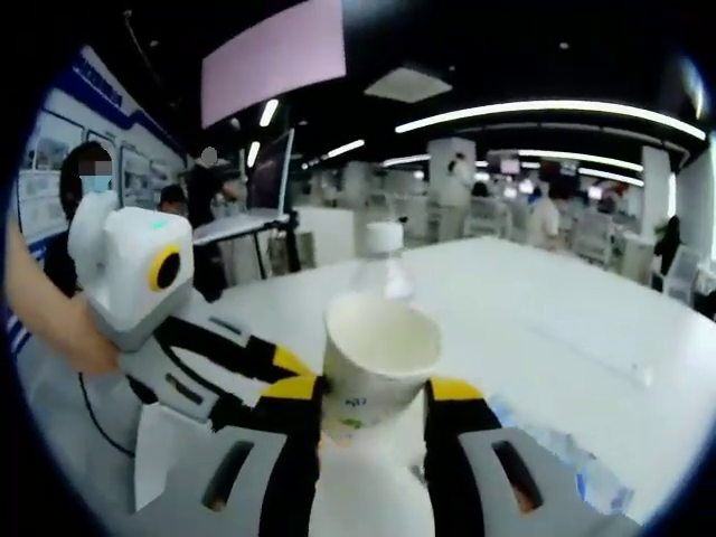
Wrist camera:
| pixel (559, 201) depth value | 185 centimeters. |
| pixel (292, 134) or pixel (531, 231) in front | Pixel (292, 134). |
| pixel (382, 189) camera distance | 458 centimeters. |
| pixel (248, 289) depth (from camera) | 52 centimeters. |
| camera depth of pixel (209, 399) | 10 centimeters. |
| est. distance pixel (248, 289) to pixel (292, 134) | 41 centimeters. |
